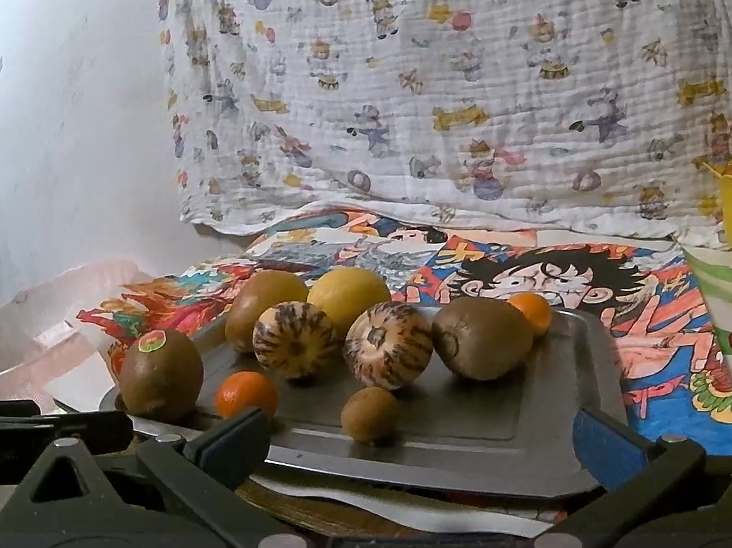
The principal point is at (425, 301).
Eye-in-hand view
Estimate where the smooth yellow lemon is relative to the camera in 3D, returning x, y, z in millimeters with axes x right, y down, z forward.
(-51, -2, 324)
